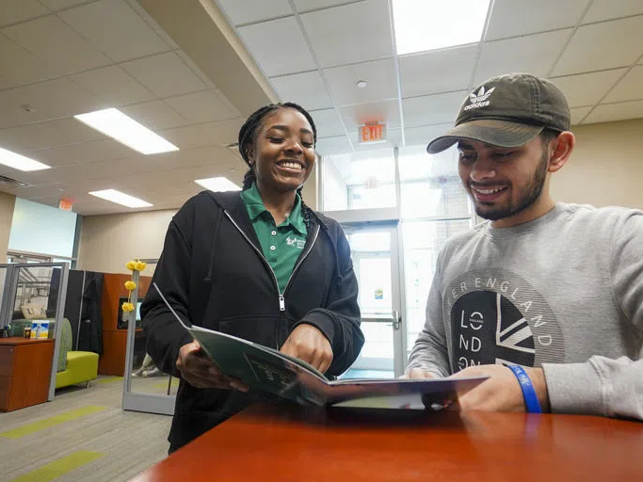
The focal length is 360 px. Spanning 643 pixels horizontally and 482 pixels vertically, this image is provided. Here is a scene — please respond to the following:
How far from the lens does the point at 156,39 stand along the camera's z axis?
2808mm

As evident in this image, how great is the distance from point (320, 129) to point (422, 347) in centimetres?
367

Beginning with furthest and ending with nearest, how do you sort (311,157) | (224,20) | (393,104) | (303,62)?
1. (393,104)
2. (303,62)
3. (224,20)
4. (311,157)

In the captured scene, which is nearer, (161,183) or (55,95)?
(55,95)

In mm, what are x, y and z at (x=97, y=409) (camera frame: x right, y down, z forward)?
(-2380, 1794, 3828)

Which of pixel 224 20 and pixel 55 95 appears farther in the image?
pixel 55 95

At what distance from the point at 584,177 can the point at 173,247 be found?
4497 millimetres

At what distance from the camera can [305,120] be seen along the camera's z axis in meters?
1.11

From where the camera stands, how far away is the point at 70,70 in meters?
3.17

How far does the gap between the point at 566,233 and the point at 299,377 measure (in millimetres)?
697

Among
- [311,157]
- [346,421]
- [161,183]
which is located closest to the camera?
[346,421]

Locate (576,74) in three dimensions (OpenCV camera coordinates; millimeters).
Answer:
(2228, -1452, 3227)

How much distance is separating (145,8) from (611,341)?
300 cm

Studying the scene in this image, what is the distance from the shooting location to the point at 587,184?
3959 millimetres

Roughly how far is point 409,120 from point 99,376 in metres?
5.94

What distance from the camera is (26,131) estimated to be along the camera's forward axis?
4.30 meters

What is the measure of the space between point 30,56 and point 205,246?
3379 mm

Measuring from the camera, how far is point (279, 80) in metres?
3.37

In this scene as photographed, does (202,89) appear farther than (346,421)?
Yes

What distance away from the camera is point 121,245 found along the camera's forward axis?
8.30 meters

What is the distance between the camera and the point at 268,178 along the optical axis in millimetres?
1041

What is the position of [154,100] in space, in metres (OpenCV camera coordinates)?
(-1.69, -1.43, 3.66)

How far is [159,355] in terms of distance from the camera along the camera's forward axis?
757mm
